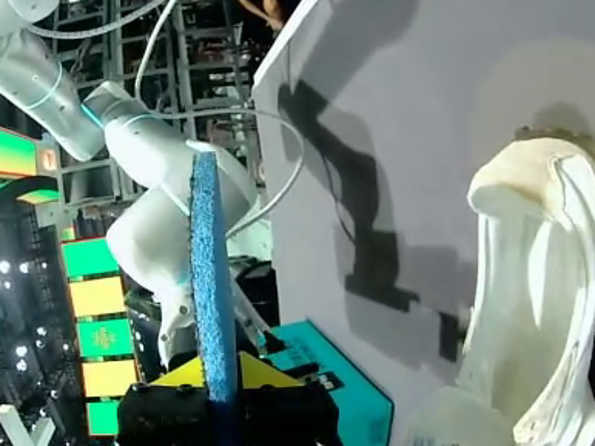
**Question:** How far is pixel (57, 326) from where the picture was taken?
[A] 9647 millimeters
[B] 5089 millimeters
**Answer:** [B] 5089 millimeters

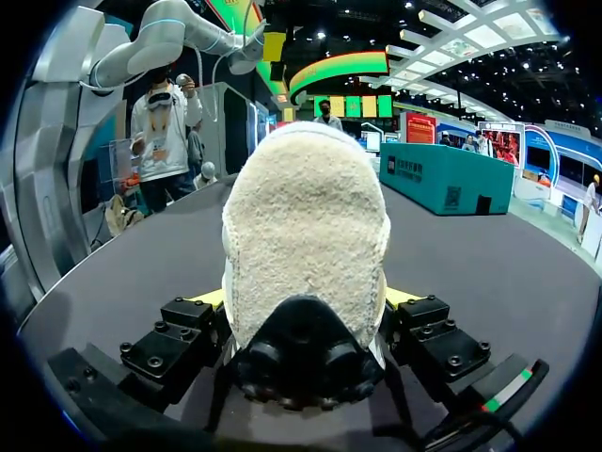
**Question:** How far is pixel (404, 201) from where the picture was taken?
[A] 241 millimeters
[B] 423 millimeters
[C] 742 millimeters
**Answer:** [B] 423 millimeters

